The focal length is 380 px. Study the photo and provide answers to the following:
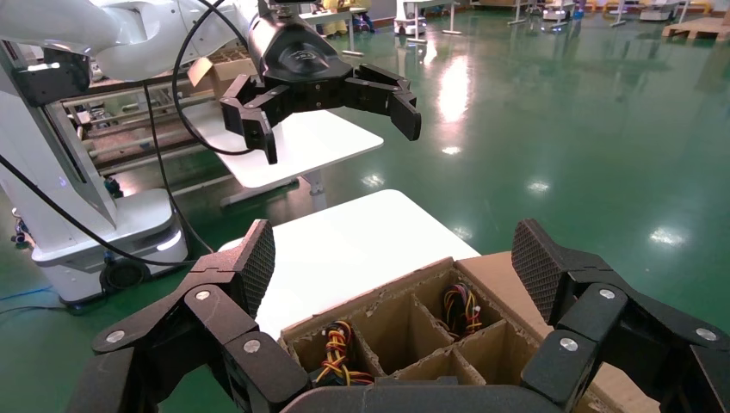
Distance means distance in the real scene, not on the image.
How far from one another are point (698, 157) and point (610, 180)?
782mm

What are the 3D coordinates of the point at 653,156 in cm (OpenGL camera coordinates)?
(199.2, 38.0, -259.0)

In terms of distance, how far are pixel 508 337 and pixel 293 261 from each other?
0.639 m

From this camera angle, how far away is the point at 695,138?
2774mm

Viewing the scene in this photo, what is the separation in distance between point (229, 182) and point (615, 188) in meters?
2.535

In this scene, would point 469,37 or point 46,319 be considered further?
point 469,37

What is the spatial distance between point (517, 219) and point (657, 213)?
0.764 meters

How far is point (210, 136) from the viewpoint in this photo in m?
1.744

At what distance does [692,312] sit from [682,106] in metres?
2.702

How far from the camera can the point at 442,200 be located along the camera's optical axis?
2.294 meters

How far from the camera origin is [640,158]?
2.569 m

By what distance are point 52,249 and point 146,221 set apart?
0.382 metres

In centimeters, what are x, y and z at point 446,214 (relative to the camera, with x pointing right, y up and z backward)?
(45.0, -2.3, -215.7)

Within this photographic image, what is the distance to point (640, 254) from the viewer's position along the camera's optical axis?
1796 millimetres

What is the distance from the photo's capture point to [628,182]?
91.67 inches

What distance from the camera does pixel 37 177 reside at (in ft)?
4.829

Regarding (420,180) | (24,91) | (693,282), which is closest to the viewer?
(24,91)

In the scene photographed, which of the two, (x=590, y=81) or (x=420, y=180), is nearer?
(x=420, y=180)

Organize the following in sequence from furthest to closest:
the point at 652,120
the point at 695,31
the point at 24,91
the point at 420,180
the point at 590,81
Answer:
the point at 695,31, the point at 590,81, the point at 652,120, the point at 420,180, the point at 24,91

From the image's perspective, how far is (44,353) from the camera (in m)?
1.574

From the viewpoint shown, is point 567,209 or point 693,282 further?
point 567,209

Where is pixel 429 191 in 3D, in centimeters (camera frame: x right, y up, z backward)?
(39.2, 12.2, -237.8)

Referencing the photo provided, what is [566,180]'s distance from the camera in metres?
2.393
